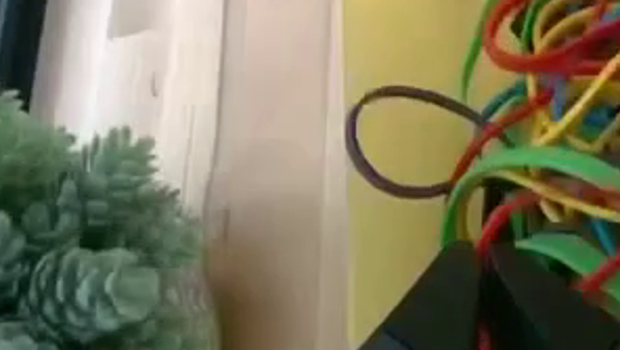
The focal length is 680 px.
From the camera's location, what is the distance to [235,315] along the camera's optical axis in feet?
0.844

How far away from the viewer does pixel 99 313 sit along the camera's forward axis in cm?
15.9

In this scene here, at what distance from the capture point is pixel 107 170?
19.1 centimetres

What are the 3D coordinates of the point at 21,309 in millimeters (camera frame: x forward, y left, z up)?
(166, 64, -30)

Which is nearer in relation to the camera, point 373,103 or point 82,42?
point 373,103

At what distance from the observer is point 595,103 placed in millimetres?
136

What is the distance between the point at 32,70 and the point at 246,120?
0.499 ft

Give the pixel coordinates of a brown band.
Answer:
[405, 143]

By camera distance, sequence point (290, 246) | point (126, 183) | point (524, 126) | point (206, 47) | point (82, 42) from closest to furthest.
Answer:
point (524, 126) < point (126, 183) < point (290, 246) < point (206, 47) < point (82, 42)

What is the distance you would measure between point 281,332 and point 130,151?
0.286 feet

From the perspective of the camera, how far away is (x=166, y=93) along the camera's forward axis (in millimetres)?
305

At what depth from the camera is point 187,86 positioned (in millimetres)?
298

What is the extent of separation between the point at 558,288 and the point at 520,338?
0.010 meters

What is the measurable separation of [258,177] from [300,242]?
0.033 metres

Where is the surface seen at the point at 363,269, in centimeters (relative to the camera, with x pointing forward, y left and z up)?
(15.4, -1.3, -2.1)

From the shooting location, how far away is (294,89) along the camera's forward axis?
261 millimetres

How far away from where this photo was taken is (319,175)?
0.808ft

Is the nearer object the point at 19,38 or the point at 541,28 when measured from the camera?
the point at 541,28
